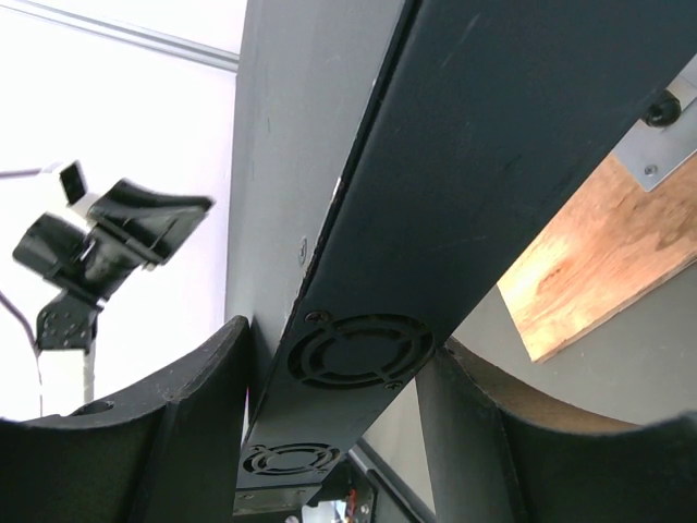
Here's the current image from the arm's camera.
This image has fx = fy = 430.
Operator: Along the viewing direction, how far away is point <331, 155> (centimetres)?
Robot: 7.1 centimetres
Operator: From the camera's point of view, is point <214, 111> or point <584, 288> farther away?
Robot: point <214, 111>
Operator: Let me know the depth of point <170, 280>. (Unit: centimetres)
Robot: 91.9 centimetres
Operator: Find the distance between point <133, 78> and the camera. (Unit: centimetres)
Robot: 84.7 centimetres
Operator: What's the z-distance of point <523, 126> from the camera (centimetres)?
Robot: 6.2 centimetres
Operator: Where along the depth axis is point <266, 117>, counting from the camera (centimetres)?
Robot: 17.2 centimetres
